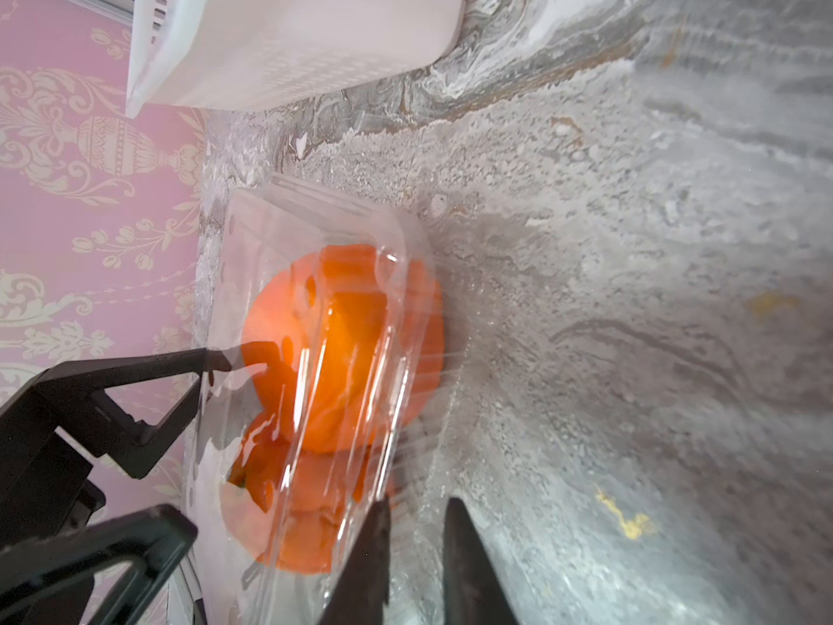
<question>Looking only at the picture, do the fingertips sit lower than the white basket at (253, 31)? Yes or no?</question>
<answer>yes</answer>
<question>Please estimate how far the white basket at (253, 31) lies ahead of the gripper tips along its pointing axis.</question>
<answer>8.7 cm</answer>
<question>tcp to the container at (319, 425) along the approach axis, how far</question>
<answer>3.9 cm</answer>
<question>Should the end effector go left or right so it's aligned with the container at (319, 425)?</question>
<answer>left</answer>
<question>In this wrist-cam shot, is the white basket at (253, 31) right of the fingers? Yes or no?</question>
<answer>no</answer>
